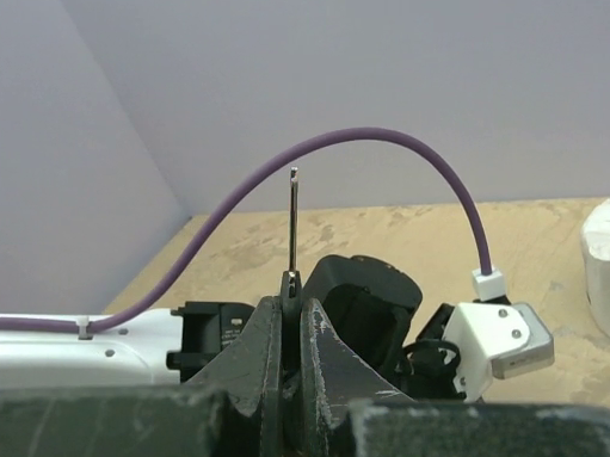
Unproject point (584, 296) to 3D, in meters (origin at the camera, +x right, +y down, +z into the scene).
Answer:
(0.314, 0.077, 0.525)

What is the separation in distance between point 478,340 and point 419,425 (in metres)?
0.308

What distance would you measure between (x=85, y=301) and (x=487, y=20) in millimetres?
823

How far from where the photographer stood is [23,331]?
0.279 metres

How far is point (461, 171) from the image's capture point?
0.721 metres

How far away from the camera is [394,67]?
0.668 meters

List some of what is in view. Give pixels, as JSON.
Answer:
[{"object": "key", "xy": [294, 215]}]

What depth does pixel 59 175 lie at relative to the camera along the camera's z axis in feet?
2.836

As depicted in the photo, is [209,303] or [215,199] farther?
[215,199]

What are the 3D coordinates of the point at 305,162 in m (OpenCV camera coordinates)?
(0.000, -0.117, 0.853)

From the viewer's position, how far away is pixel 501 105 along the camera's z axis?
24.95 inches

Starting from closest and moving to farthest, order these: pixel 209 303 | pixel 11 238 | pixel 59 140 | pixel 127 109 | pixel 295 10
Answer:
1. pixel 209 303
2. pixel 295 10
3. pixel 11 238
4. pixel 59 140
5. pixel 127 109

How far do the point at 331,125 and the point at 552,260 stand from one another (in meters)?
0.387

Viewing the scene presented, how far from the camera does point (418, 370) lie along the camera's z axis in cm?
34.3

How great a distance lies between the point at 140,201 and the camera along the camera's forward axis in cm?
101.1

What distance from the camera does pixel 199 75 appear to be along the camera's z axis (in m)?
0.833

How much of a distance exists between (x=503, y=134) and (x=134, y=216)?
73.1cm

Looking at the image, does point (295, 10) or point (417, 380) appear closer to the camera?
point (417, 380)
